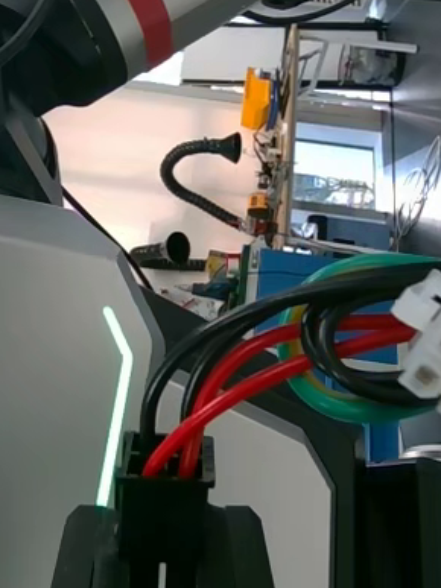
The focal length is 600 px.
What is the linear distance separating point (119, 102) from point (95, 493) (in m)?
4.172

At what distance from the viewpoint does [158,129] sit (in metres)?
4.035

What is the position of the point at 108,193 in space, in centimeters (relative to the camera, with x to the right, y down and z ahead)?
(-74.2, -66.9, 389.9)

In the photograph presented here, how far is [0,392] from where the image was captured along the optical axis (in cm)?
20.4

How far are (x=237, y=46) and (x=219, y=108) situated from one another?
0.438 metres

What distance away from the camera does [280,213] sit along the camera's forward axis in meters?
2.983

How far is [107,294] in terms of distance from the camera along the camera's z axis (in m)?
0.233

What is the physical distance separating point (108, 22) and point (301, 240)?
8.781ft

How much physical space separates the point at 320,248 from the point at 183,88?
1.839 meters

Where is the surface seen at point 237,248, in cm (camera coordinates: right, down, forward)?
(10.8, -29.5, 381.6)

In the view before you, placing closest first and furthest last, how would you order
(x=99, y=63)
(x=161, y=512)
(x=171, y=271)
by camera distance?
1. (x=161, y=512)
2. (x=99, y=63)
3. (x=171, y=271)

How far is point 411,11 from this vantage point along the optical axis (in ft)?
10.934

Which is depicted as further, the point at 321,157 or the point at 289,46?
the point at 321,157

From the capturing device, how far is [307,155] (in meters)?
3.994

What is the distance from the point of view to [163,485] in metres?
0.091

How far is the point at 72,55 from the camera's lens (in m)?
0.326

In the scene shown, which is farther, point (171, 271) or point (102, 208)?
point (102, 208)

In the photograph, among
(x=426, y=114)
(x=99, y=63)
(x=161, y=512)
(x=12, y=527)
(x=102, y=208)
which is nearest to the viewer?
(x=161, y=512)

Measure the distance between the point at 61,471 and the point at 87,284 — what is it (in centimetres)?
6.8

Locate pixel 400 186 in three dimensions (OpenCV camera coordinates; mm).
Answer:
(967, -586, 3261)

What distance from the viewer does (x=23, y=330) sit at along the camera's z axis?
0.699ft

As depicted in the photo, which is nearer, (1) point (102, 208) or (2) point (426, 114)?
(2) point (426, 114)

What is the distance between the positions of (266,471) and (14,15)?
26.4 centimetres
